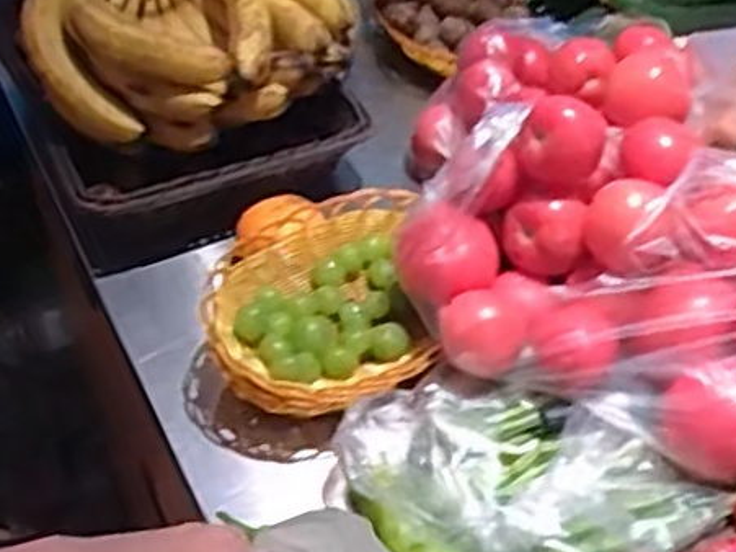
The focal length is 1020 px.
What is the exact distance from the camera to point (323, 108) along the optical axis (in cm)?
104.0

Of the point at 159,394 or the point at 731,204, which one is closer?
the point at 731,204

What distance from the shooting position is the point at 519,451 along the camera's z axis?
2.382 ft

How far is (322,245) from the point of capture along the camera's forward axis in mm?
880

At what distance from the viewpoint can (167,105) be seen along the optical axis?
0.873 meters

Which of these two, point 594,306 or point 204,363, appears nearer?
point 594,306

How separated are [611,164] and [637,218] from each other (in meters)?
0.080

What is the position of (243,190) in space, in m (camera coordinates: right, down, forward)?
(-0.111, -0.077, 0.918)

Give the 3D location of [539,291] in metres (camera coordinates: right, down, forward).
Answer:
(0.129, 0.012, 0.761)

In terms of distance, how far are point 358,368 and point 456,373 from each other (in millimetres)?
76

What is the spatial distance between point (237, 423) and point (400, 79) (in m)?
0.509

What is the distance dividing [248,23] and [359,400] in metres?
0.369

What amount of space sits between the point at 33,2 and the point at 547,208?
1.577ft

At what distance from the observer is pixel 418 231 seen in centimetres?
77.8

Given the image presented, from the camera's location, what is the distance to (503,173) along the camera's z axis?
0.773m

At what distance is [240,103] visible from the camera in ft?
2.901

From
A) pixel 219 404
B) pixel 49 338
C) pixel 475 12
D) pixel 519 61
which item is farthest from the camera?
pixel 49 338

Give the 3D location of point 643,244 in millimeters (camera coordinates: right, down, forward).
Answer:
(196, -23, 720)

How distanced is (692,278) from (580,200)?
0.115 m

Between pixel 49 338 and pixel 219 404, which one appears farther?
pixel 49 338

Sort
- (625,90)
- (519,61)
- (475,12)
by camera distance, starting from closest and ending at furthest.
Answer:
1. (625,90)
2. (519,61)
3. (475,12)

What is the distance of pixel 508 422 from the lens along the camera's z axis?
2.434 ft

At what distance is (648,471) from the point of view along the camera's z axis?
705mm
